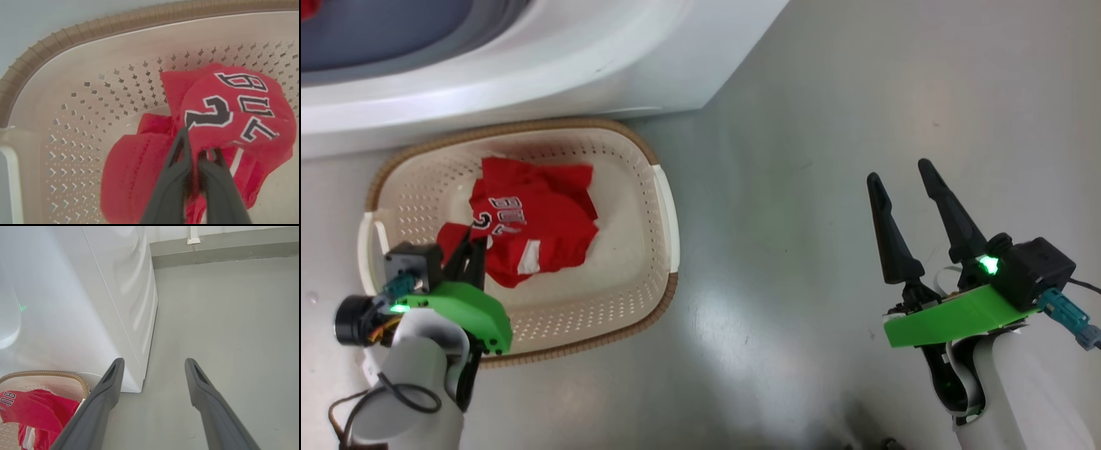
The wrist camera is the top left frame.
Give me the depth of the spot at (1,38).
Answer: 165 mm.
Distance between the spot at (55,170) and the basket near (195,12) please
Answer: I get 173 mm.
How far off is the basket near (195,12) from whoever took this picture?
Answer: It's roughly 149 mm from the lens.
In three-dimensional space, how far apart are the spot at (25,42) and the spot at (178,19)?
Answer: Somewhere around 111 mm.
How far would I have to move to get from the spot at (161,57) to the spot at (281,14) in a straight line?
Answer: Somewhere around 101 mm.
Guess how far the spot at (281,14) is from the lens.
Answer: That's 151 mm.
